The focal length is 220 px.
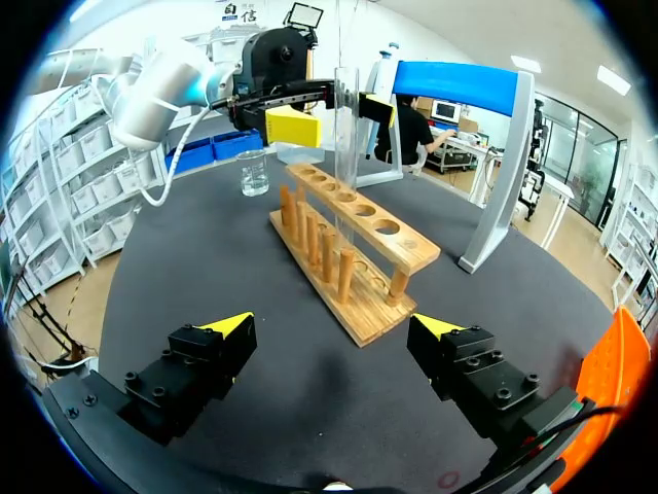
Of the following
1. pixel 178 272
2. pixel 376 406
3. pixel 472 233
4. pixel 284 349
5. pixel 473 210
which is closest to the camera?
pixel 376 406

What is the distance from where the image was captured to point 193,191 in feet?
1.481

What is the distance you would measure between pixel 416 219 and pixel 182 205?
0.482m

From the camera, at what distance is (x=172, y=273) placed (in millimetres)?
235

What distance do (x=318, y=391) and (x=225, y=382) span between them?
4.08 inches

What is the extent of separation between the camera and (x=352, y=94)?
5.64 inches

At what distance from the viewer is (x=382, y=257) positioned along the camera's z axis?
0.882 feet

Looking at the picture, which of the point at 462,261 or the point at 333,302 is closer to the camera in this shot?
the point at 333,302

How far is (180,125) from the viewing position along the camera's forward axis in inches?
47.20

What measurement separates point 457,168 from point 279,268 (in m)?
3.806

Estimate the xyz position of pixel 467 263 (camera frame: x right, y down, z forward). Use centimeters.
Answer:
(17.2, 3.0, 24.0)

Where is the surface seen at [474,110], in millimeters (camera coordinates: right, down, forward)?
(3395, -3120, 3696)

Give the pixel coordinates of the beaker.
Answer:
(254,171)

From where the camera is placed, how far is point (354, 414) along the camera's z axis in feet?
0.405

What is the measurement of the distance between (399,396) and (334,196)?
7.65 inches

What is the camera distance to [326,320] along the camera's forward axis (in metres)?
0.196

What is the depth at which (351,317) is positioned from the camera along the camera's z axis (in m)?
0.183

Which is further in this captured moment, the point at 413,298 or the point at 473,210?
the point at 473,210
